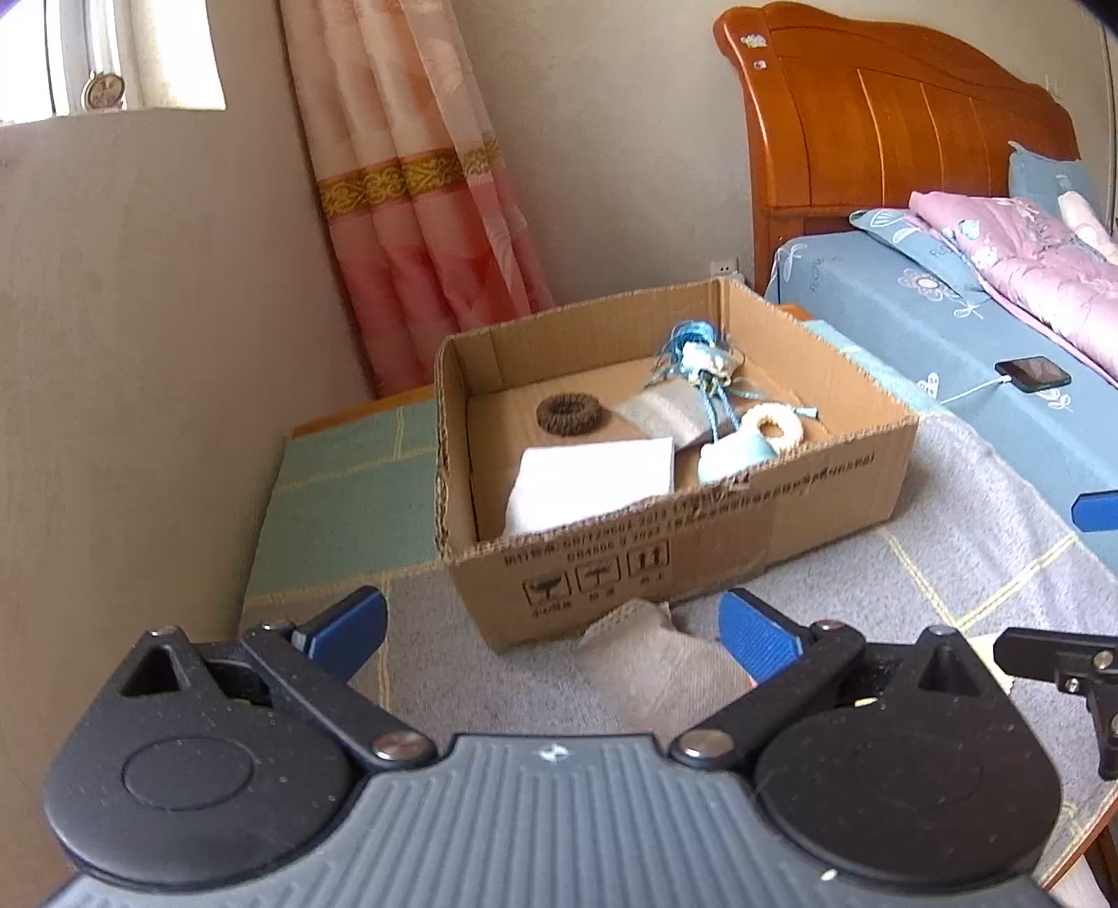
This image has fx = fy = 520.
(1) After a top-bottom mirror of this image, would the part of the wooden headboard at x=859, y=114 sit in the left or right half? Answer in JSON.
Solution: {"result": "right"}
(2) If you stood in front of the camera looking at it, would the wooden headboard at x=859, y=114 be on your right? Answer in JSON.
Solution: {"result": "no"}
